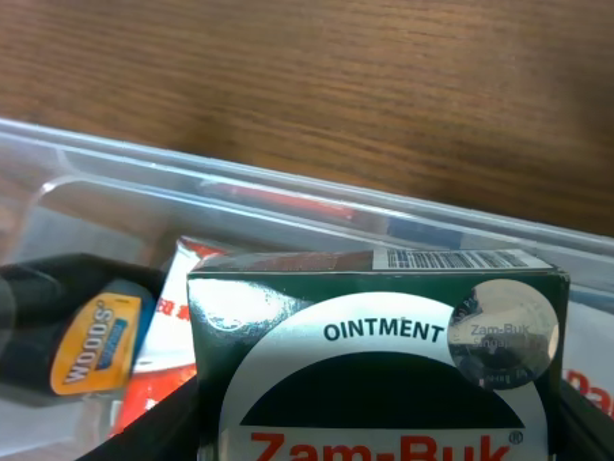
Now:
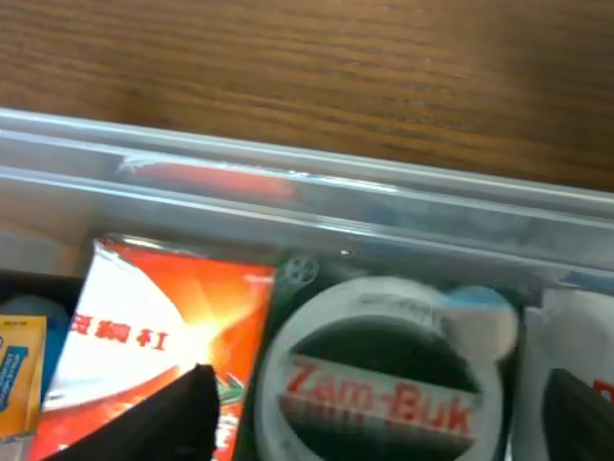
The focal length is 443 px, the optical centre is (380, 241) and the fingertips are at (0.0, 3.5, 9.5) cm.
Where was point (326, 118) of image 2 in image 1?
[365, 148]
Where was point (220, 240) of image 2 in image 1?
[270, 243]
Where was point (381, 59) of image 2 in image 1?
[413, 99]
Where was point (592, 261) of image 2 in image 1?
[583, 281]
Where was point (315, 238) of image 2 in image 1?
[353, 247]
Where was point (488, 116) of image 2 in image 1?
[503, 153]
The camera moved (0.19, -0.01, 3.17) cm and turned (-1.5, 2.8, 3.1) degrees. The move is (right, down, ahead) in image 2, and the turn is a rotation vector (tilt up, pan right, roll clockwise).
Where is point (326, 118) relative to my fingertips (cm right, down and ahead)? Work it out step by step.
In image 1: (365, 148)
Lens distortion: small
Without the rotation = (365, 148) rotated by (1.5, -2.8, -3.1) degrees = (338, 137)
Disparity in y = 137 − 118 = 19 px
Pixels from centre = 137 − 241 = -104 px
Depth = (focal length × move down − pixels from centre × move ahead) ÷ disparity = (443 × (-0.01) − (-104) × 3.17) ÷ 19 = (-4.43 − (-329.68)) ÷ 19 = 325.25 ÷ 19 = 17.1 cm
Right of the camera = (x − centre x) × depth ÷ focal length = (326 − 380) × 17.1 ÷ 443 = -2.1 cm
Down from the camera = (y − centre y) × depth ÷ focal length = (118 − 241) × 17.1 ÷ 443 = -4.7 cm
From the fingertips = (right, down, depth) − fingertips = (-2.1, -4.7, 17.1) − (0.0, 3.5, 9.5) = (-2.1, -8.2, 7.6) cm
Is that point where the fingertips would close? no
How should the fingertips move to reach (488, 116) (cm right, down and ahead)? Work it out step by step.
In image 1: (503, 153)
Lens distortion: small
Without the rotation = (503, 153) rotated by (1.5, -2.8, -3.1) degrees = (475, 136)
Disparity in y = 136 − 116 = 20 px
Pixels from centre = 136 − 241 = -105 px
Depth = (focal length × move down − pixels from centre × move ahead) ÷ disparity = (443 × (-0.01) − (-105) × 3.17) ÷ 20 = (-4.43 − (-332.85)) ÷ 20 = 328.42 ÷ 20 = 16.4 cm
Right of the camera = (x − centre x) × depth ÷ focal length = (488 − 380) × 16.4 ÷ 443 = 4.0 cm
Down from the camera = (y − centre y) × depth ÷ focal length = (116 − 241) × 16.4 ÷ 443 = -4.6 cm
From the fingertips = (right, down, depth) − fingertips = (4.0, -4.6, 16.4) − (0.0, 3.5, 9.5) = (4.0, -8.1, 6.9) cm
Is that point where the fingertips would close? no
